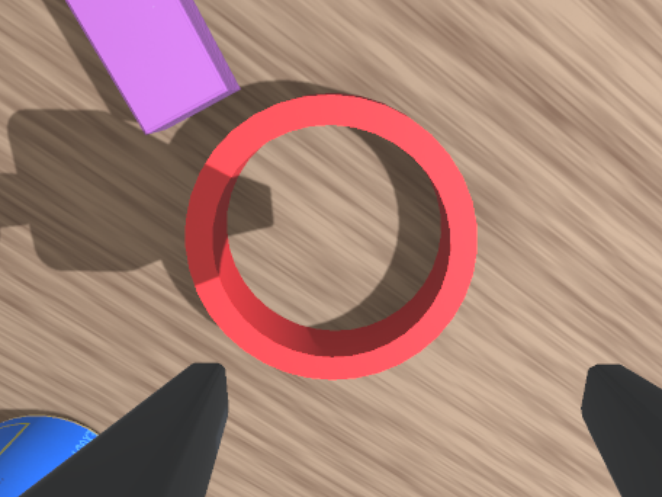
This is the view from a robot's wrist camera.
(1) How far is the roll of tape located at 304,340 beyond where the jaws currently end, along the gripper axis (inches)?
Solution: 4in
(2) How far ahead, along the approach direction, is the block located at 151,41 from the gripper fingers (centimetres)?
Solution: 9cm
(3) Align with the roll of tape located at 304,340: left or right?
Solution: Left
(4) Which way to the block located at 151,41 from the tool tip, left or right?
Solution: Left
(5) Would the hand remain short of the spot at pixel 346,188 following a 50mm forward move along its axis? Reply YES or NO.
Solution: YES
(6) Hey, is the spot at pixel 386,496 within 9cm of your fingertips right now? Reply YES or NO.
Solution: NO
